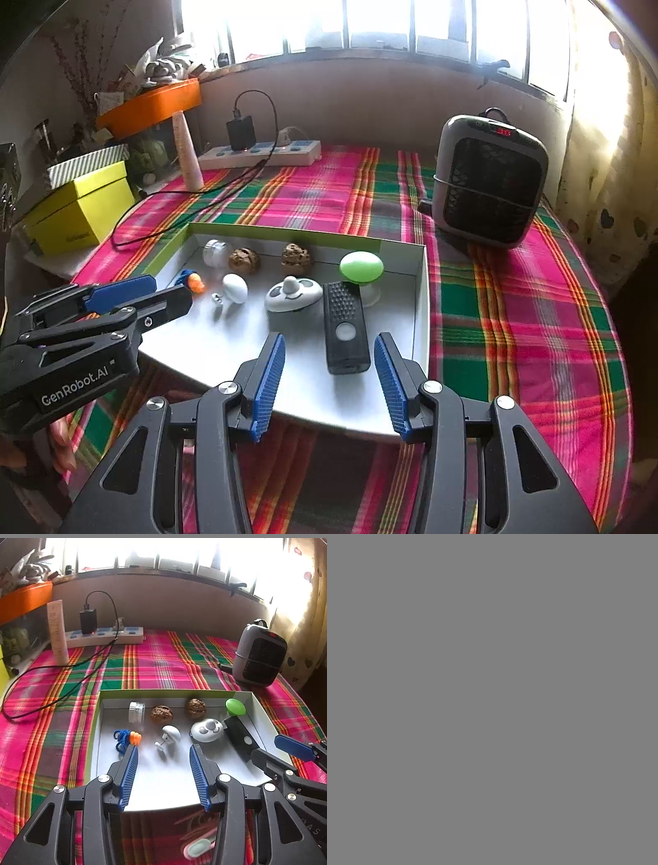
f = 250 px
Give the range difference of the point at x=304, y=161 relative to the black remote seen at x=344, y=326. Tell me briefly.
Roughly 23.8 cm.

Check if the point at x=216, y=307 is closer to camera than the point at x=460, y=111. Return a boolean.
True

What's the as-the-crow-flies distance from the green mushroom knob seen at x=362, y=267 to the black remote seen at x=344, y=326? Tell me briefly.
Best guess: 4.8 cm.

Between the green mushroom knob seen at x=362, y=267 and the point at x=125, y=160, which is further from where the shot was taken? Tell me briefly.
The point at x=125, y=160.

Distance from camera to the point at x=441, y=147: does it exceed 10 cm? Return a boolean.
True

